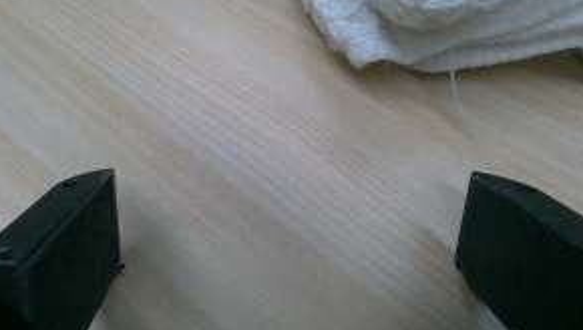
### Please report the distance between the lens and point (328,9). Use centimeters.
Estimated at 12.1 centimeters.

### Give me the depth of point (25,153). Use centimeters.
The camera is 10.9 centimeters from point (25,153).

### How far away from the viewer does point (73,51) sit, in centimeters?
The camera is 12.7 centimeters from point (73,51).

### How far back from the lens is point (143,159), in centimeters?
11.2 centimeters, roughly.

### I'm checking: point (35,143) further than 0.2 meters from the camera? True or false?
False

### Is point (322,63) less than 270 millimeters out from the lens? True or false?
True

